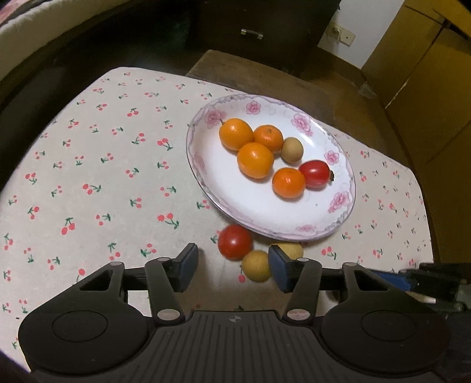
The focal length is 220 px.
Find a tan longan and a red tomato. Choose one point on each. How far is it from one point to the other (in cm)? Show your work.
Tan longan: at (292, 149), depth ~ 23.2 cm
Red tomato: at (313, 173), depth ~ 21.7 cm
Difference in the image plane ~ 3.4 cm
Depth difference = 23.2 - 21.7 = 1.5 cm
Straight-line distance = sqrt(difference in the image plane**2 + depth difference**2) = sqrt(3.4**2 + 1.5**2) = 3.7 cm
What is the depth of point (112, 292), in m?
0.067
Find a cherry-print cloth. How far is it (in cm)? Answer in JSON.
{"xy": [103, 176], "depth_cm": 18.5}
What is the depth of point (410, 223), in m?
0.264
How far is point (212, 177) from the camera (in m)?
0.199
